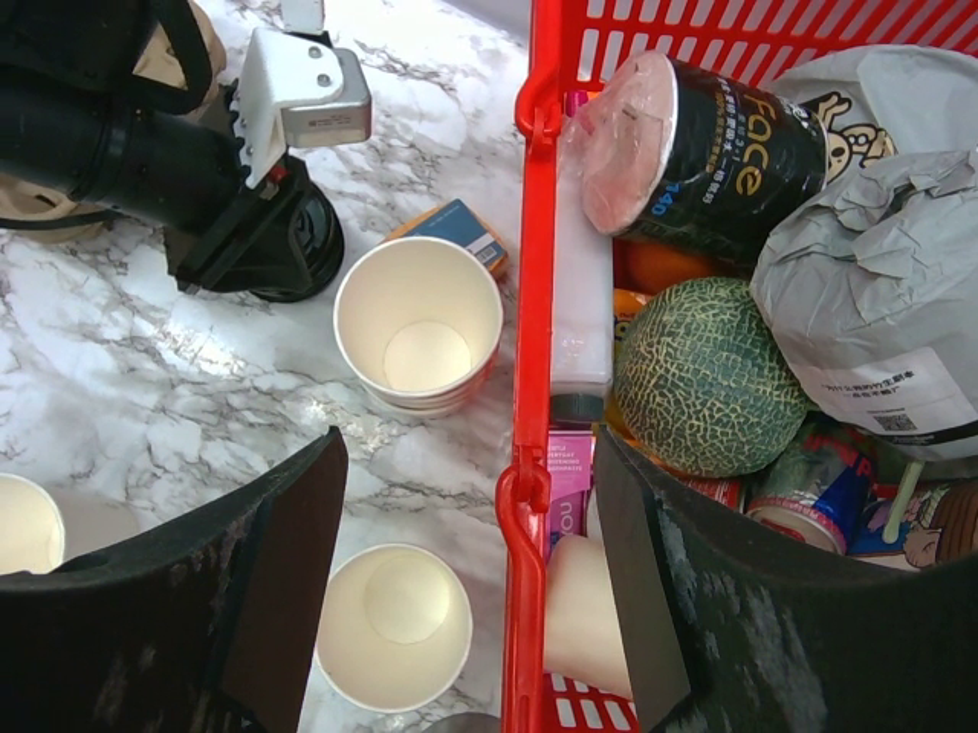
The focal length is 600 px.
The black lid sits 0.228 metres from the gripper's fingertips.
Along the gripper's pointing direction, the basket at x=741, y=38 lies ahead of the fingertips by 0.312 metres.
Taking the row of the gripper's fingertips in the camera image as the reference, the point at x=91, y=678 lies below it.
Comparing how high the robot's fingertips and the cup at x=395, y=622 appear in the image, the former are higher.
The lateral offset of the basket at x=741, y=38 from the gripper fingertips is 0.163 metres right.
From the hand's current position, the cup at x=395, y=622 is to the left.
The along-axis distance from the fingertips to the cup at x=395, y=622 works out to 0.040 metres.
